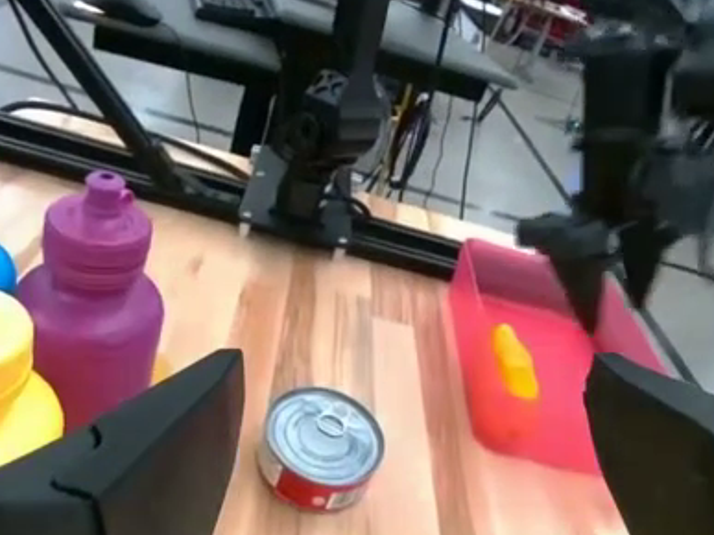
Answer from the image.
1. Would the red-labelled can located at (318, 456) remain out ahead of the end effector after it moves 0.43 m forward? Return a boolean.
False
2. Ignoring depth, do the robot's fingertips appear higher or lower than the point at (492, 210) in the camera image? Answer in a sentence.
In the camera image, the robot's fingertips appear lower than the point at (492, 210).
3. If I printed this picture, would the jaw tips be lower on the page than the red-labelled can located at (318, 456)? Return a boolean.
False.
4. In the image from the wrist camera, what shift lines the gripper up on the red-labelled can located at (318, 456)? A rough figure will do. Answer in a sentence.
Move 0.04 m to the left and 0.20 m down.
